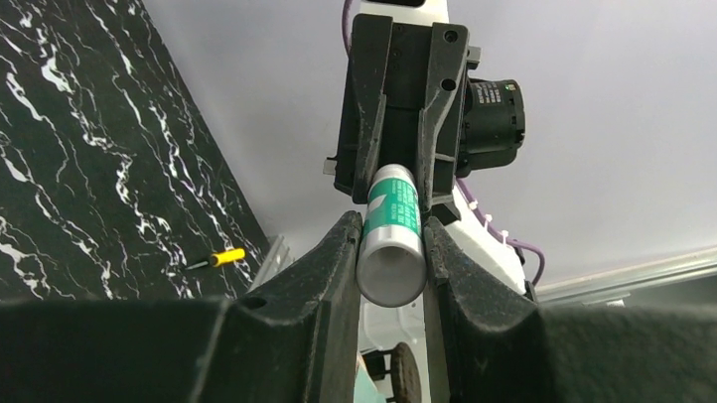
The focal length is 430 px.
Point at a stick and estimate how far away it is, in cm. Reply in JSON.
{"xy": [390, 254], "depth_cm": 11.4}
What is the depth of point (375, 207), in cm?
14.0
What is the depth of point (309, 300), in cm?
7.7
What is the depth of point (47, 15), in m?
0.498
